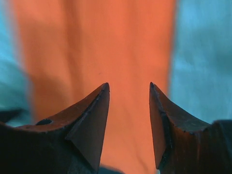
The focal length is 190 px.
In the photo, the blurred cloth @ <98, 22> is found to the left of the gripper.
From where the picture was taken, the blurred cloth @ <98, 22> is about 0.217 m away.
